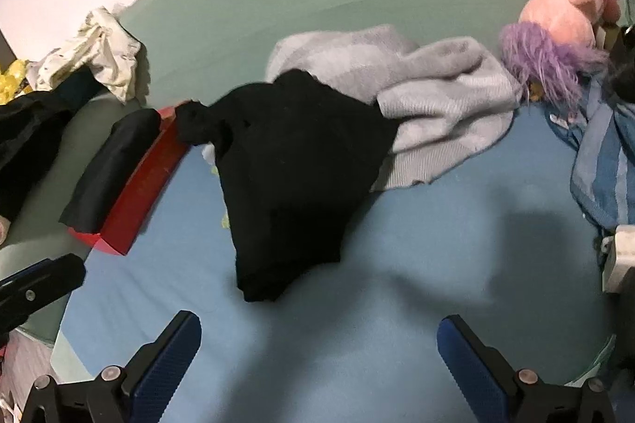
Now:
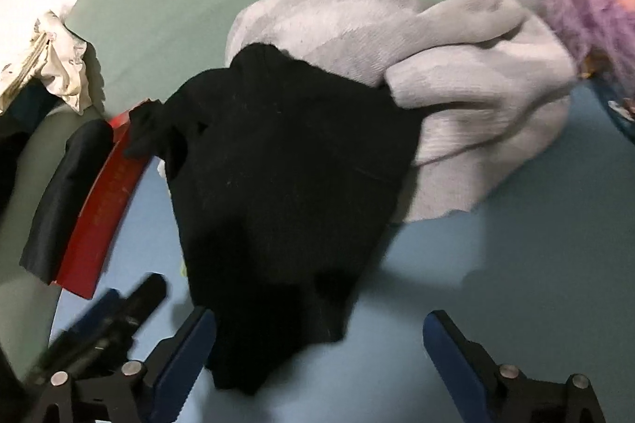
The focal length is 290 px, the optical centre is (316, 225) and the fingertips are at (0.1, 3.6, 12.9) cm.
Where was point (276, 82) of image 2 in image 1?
[313, 100]
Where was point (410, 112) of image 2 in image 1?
[390, 121]
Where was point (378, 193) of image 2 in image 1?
[366, 168]
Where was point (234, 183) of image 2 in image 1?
[285, 163]
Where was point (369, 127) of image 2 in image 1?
[364, 129]
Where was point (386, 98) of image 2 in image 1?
[376, 112]
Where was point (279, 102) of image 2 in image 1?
[316, 113]
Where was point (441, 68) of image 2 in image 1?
[411, 93]
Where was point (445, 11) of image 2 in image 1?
[420, 56]
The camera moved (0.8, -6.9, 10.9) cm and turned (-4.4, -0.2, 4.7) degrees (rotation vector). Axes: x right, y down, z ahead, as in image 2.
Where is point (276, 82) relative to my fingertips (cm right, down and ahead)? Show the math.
Match in image 1: (313, 100)
Lens distortion: too large to triangulate
Depth by eye ≈ 20.5 cm
Right of the camera ≈ -3.1 cm
Down from the camera ≈ -11.2 cm
From the fingertips = (right, down, depth) - fingertips = (-3.1, -11.2, 20.5) - (0.1, 3.6, 12.9) = (-3.2, -14.8, 7.6) cm
Is that point where the fingertips would close? no
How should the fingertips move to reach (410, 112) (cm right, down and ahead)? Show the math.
Match in image 1: (390, 121)
Lens distortion: significant, but it mostly cancels in the depth
With the camera's turn undone = (390, 121) rotated by (4.4, 0.2, -4.7) degrees = (383, 89)
Shift in x = 383 - 410 = -27 px
Pixels from centre = 383 - 316 = 67 px
Depth = (focal length · move right - pixels from centre · move ahead) / shift = (290 · 0.8 - 67 · 10.9) / (-27) = (232 - 730.3) / (-27) = -498.3 / (-27) = 18.5 cm
Right of the camera ≈ 6.6 cm
Down from the camera ≈ -7.9 cm
From the fingertips = (right, down, depth) - fingertips = (6.6, -7.9, 18.5) - (0.1, 3.6, 12.9) = (6.5, -11.5, 5.6) cm
Is that point where the fingertips would close? no
